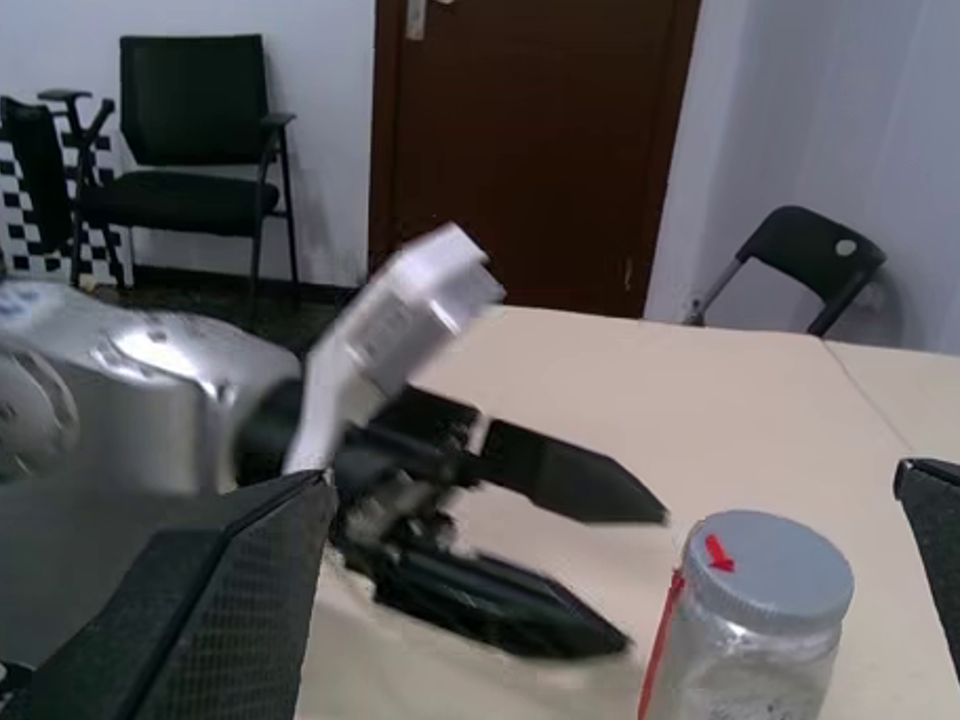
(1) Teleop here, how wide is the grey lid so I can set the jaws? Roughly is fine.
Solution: approximately 5 cm
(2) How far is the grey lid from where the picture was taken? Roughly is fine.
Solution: approximately 24 cm
